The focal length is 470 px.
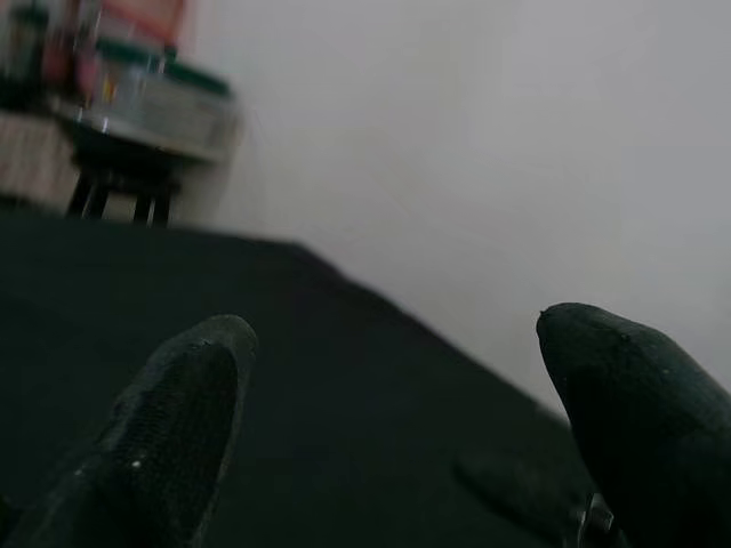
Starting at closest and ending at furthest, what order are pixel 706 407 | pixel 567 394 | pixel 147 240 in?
1. pixel 706 407
2. pixel 567 394
3. pixel 147 240

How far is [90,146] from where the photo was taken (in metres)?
0.949

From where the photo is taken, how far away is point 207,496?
75 mm

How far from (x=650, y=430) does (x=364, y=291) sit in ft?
2.687

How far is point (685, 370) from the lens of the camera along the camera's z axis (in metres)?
0.068

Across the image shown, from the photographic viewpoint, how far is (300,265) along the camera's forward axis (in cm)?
87.3

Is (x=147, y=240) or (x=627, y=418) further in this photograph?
(x=147, y=240)

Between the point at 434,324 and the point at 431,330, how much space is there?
0.032 m

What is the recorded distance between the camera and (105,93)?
0.979 m

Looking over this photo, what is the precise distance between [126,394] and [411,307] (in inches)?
32.67

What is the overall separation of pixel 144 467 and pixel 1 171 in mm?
1357

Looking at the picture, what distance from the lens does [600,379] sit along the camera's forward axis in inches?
3.05

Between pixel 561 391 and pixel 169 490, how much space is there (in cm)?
7.1

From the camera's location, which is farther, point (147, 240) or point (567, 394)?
point (147, 240)

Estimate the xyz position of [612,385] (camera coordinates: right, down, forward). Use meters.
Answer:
(0.039, 0.018, 0.075)

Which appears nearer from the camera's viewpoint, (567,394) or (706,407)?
(706,407)

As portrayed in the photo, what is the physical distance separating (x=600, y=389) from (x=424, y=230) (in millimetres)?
806

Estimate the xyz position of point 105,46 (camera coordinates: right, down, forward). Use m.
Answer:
(-0.529, -0.458, 0.926)

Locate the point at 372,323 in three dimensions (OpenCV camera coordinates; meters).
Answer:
(0.005, 0.083, 0.787)

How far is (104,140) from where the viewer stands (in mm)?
938

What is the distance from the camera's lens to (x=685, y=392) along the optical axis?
2.56 inches

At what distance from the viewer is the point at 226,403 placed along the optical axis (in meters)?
0.083

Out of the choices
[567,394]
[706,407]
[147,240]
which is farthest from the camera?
[147,240]
